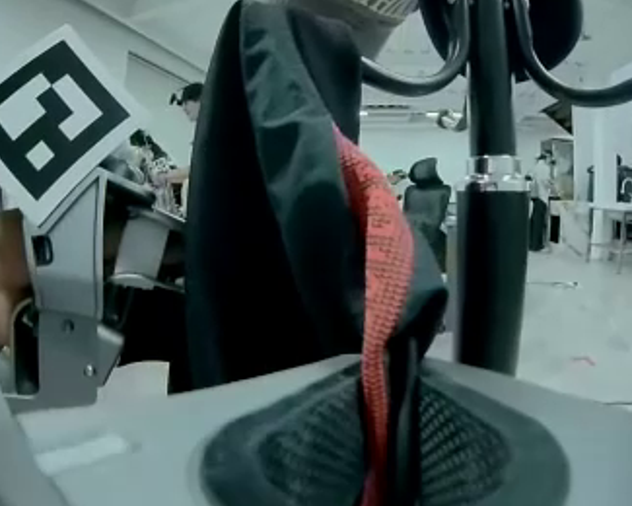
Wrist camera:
What's the camera depth reading for the pole (centimetres)?
15.2
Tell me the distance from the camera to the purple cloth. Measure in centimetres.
can't see any purple cloth
